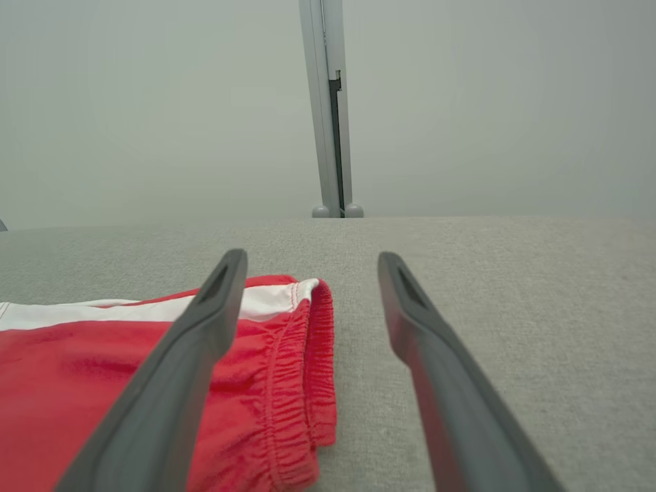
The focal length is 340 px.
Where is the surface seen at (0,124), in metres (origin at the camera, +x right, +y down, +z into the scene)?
(-0.763, -0.283, 0.714)

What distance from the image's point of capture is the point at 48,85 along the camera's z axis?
2.126ft

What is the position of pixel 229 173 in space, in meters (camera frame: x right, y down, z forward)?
(-0.210, -0.154, 0.694)

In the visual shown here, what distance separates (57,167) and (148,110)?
0.32 m

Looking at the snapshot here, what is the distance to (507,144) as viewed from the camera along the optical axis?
1.933 feet

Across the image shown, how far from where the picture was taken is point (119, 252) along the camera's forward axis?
14.74 inches

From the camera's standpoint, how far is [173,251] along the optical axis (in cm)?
36.3

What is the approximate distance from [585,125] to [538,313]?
484 mm

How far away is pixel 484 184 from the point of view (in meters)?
0.63

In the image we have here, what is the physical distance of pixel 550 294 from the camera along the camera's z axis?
10.19 inches

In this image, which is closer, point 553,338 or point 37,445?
point 37,445

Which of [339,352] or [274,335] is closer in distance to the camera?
[274,335]

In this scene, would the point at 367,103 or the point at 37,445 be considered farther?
the point at 367,103

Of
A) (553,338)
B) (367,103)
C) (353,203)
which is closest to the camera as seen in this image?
(553,338)

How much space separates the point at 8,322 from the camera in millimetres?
263

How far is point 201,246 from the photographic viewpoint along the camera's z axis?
36.9cm

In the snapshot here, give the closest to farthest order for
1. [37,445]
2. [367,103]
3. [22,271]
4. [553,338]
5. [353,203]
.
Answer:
[37,445] < [553,338] < [22,271] < [367,103] < [353,203]

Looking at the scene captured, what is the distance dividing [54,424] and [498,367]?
269 mm

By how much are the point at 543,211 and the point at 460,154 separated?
19.7 centimetres

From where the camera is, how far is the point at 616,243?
1.037 ft

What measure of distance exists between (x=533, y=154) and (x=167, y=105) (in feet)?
2.25

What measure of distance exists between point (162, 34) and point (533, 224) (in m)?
0.66

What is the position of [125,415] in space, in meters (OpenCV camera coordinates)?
(-0.036, 0.030, 0.056)
